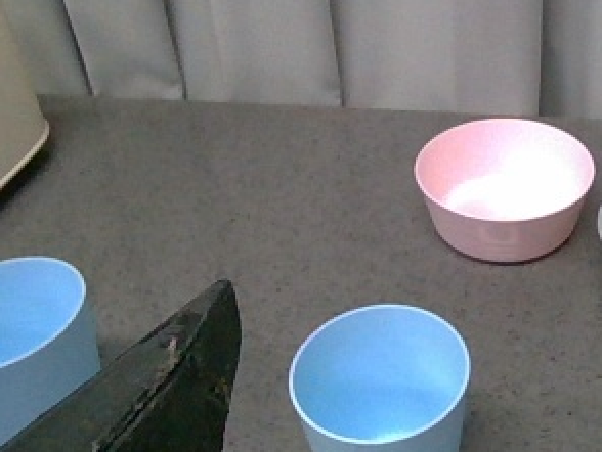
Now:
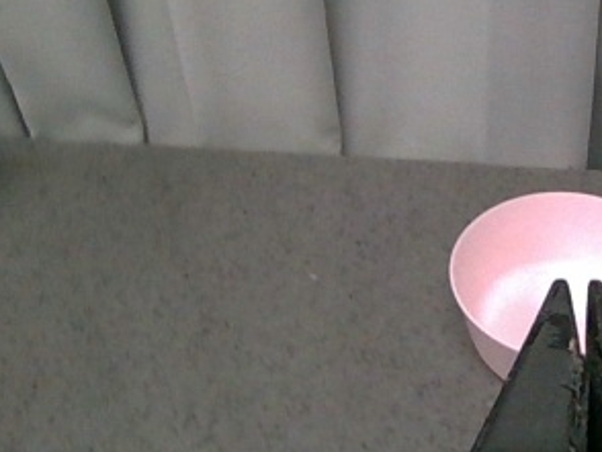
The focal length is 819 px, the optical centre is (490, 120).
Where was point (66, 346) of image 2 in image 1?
[128, 230]
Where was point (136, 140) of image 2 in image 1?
[177, 96]
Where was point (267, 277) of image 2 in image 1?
[280, 187]
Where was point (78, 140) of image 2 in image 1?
[131, 97]
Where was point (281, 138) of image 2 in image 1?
[293, 92]
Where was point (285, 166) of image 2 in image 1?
[296, 114]
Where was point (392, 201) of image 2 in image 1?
[379, 137]
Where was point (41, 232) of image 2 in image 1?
[105, 158]
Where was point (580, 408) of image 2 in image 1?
on the gripper
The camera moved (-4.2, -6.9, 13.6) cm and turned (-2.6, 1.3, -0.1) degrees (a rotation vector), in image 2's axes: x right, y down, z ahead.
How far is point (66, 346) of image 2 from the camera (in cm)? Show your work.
In image 1: (128, 230)
Lens distortion: small
Corrected for the turn = (128, 230) rotated by (2.6, -1.3, 0.1) degrees = (107, 193)
Disparity in y = 193 - 346 = -153 px
Pixels from centre = 193 - 120 = 73 px
Depth = (focal length × move down - pixels from centre × move ahead) / disparity = (819 × (-6.9) - 73 × 13.6) / (-153) = (-5651.1 - 992.8) / (-153) = -6643.9 / (-153) = 43.4 cm
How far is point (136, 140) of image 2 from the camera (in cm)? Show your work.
In image 1: (177, 96)
Lens distortion: small
Corrected for the turn = (177, 96) rotated by (2.6, -1.3, 0.1) degrees = (155, 58)
Disparity in y = 58 - 140 = -82 px
Pixels from centre = 58 - 120 = -62 px
Depth = (focal length × move down - pixels from centre × move ahead) / disparity = (819 × (-6.9) - (-62) × 13.6) / (-82) = (-5651.1 - (-843.2)) / (-82) = -4807.9 / (-82) = 58.6 cm
